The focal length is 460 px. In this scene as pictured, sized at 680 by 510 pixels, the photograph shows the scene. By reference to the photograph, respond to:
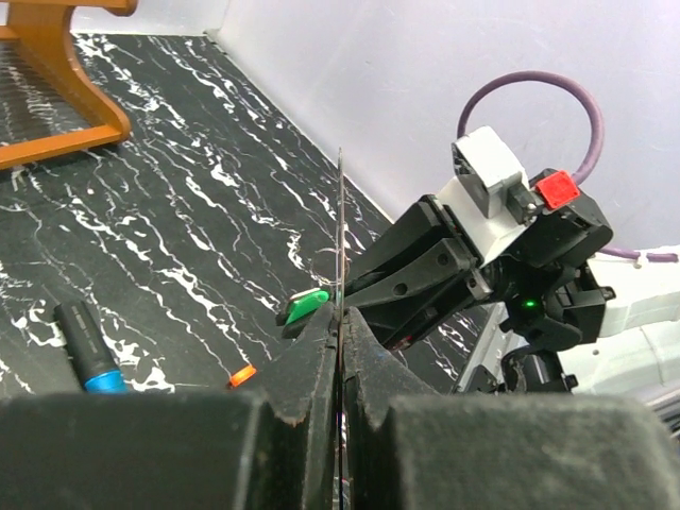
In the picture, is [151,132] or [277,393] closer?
[277,393]

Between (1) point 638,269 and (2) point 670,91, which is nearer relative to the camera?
(1) point 638,269

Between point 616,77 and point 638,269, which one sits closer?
point 638,269

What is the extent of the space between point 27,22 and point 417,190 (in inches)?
22.98

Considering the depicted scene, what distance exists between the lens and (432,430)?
3.2cm

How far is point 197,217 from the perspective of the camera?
539mm

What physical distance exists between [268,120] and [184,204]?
0.28m

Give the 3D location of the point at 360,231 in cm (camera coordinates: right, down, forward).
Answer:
(3.3, -3.7, 71.2)

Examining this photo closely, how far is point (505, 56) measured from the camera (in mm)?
668

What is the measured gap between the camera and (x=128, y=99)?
0.60m

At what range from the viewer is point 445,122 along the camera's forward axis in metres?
0.74

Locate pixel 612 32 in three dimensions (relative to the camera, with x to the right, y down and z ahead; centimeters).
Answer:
(36.2, -29.6, 60.1)

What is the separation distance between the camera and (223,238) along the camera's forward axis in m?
0.54

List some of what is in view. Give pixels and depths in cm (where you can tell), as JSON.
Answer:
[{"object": "green key", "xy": [308, 306]}, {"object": "blue-capped marker", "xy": [85, 346], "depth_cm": 36.3}]

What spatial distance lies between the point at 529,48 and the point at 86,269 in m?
0.63

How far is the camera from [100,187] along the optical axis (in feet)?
1.60

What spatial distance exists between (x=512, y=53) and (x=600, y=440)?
2.425 feet

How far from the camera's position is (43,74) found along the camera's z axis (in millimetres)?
536
